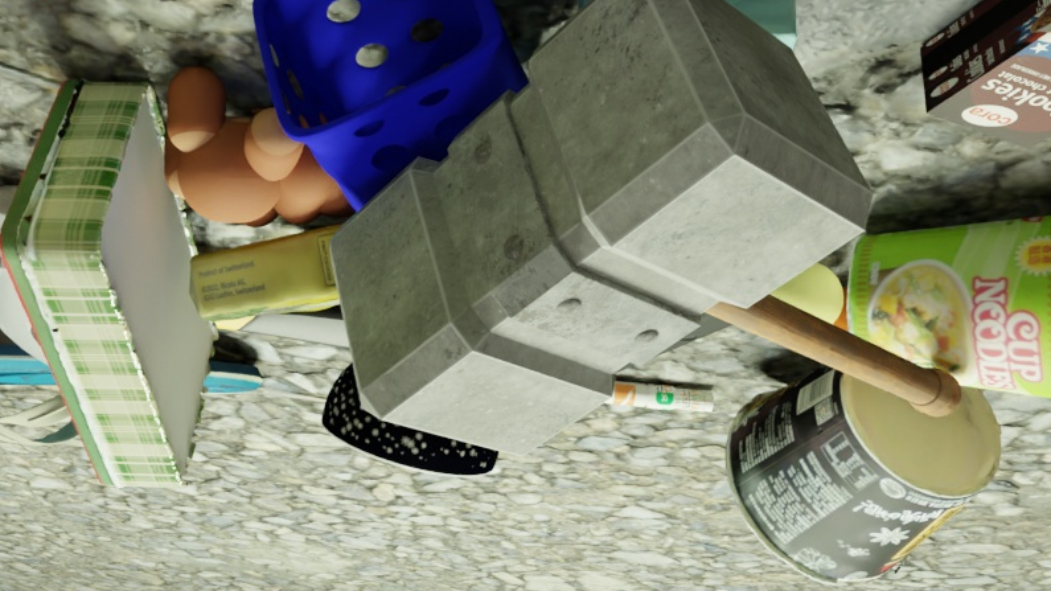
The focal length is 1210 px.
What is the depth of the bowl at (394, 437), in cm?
80.6
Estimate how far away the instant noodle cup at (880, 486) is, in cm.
74.2
